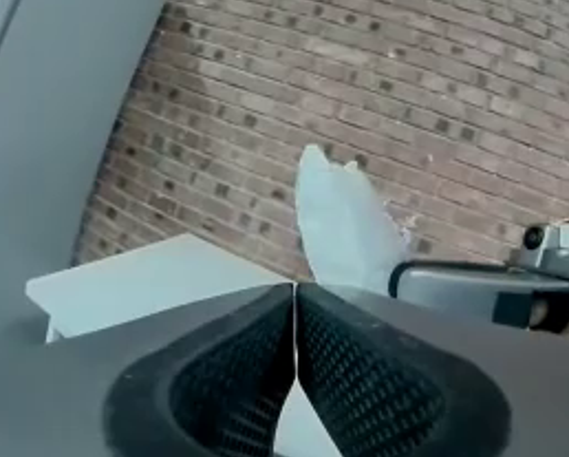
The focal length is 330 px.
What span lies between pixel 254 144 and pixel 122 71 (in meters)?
0.512

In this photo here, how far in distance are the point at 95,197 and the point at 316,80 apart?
922 millimetres

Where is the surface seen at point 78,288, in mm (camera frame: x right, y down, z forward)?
(-380, 129, 592)

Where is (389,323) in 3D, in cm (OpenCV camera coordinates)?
(2.6, 2.5, 8.7)

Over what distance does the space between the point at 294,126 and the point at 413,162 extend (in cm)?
39.0

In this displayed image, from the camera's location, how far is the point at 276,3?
952 millimetres

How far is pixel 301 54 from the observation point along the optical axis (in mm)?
970

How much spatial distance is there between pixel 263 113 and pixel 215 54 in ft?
0.931

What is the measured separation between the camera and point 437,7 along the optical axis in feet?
2.826

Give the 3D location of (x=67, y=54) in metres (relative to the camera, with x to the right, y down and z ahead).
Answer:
(-0.593, -0.425, 0.712)

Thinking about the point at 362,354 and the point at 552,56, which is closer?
the point at 362,354

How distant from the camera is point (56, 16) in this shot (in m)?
0.613

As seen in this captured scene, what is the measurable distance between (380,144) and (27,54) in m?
1.001

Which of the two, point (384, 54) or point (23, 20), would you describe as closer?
point (23, 20)

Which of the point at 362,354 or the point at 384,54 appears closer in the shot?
the point at 362,354

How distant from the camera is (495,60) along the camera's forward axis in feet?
2.828

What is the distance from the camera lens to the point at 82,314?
534 millimetres

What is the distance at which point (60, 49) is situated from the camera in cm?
68.5

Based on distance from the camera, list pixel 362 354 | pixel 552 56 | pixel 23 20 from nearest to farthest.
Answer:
pixel 362 354 → pixel 23 20 → pixel 552 56

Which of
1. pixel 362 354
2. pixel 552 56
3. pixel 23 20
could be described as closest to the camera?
pixel 362 354

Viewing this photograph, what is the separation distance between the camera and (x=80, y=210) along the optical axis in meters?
1.096

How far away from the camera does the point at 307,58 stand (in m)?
0.968

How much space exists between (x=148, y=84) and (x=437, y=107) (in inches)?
39.61
